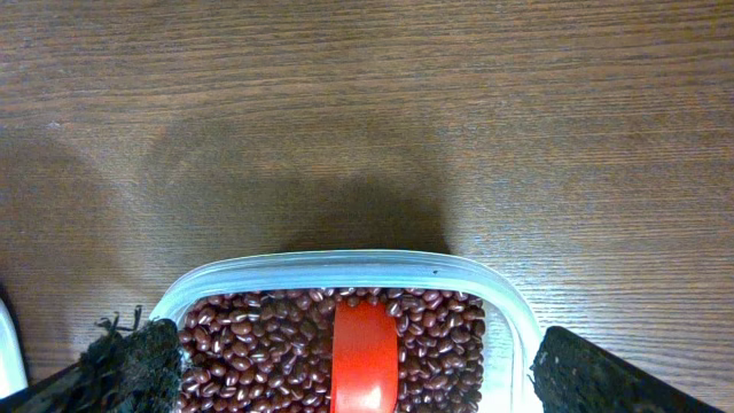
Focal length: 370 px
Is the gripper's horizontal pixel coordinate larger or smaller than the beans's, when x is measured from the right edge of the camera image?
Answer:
smaller
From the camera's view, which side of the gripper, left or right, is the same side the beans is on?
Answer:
left
